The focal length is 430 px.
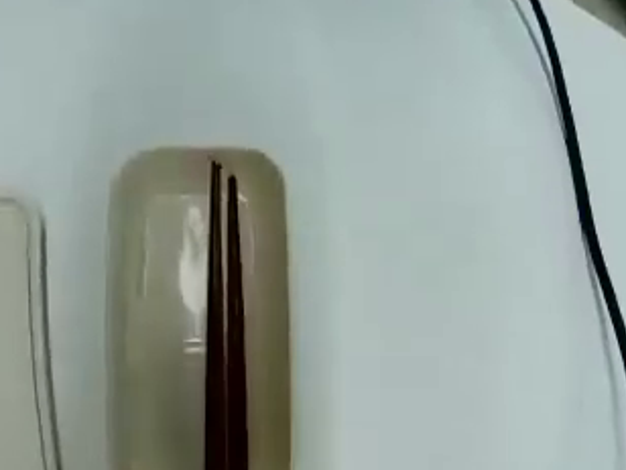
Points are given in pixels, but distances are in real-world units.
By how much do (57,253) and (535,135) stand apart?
231 millimetres

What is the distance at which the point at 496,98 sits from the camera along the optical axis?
8.16 inches

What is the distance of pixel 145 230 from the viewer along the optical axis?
0.448 feet

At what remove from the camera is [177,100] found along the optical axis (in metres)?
0.156

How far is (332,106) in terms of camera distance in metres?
0.174

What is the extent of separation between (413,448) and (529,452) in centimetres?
6.4

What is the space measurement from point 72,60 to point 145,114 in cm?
4.6

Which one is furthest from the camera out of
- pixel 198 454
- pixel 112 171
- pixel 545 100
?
pixel 545 100

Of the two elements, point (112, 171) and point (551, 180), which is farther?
point (551, 180)

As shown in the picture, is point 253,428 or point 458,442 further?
point 458,442

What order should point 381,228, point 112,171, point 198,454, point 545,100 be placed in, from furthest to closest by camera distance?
point 545,100 > point 381,228 > point 112,171 > point 198,454

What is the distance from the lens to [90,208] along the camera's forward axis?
135 mm

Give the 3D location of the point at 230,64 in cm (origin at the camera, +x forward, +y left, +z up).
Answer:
(16.8, 3.0, 7.2)

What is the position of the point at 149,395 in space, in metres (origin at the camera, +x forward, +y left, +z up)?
(0.121, 0.050, -0.050)

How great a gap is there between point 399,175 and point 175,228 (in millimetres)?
90

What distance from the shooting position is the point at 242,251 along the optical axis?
14.3 cm

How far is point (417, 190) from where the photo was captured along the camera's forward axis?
17.3cm

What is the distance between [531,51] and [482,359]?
0.200 m

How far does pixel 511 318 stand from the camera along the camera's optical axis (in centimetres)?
16.9

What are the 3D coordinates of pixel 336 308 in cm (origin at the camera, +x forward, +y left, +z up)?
(14.8, -0.8, -2.5)

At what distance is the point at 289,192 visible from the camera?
15.6 centimetres

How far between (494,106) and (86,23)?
0.197m

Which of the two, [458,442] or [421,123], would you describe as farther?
[421,123]
